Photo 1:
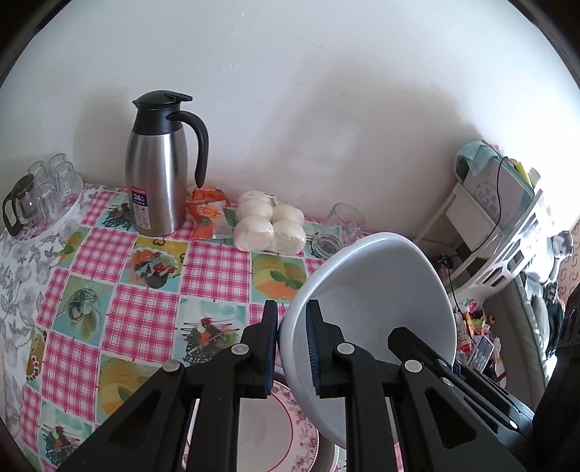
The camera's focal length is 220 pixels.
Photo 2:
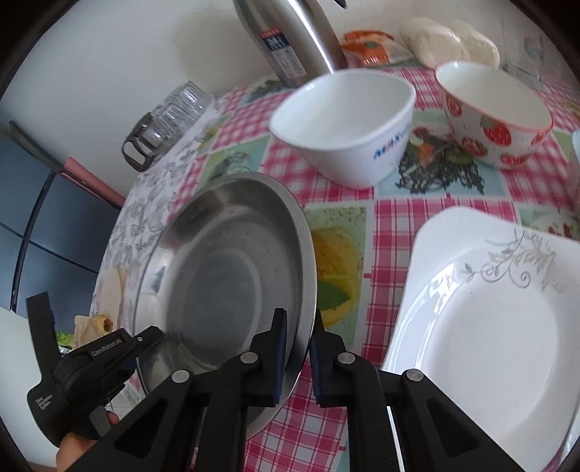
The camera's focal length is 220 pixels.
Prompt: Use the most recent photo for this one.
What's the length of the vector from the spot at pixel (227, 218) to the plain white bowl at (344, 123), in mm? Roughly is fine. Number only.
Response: 155

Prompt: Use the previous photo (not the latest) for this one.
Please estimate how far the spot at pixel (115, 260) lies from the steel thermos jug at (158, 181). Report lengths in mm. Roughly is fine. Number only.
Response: 172

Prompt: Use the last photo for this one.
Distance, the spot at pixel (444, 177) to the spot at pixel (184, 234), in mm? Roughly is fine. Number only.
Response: 262

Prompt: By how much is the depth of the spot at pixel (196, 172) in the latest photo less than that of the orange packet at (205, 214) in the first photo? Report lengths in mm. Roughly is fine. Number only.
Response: 111

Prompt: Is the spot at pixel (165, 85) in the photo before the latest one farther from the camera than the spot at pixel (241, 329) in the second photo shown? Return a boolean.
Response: True

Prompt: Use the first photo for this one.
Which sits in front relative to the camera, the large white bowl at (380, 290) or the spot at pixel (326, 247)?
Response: large white bowl at (380, 290)

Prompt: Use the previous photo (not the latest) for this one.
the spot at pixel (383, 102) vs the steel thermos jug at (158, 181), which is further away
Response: spot at pixel (383, 102)

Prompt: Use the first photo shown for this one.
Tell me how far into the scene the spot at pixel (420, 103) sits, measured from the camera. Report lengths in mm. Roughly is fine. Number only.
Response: 389

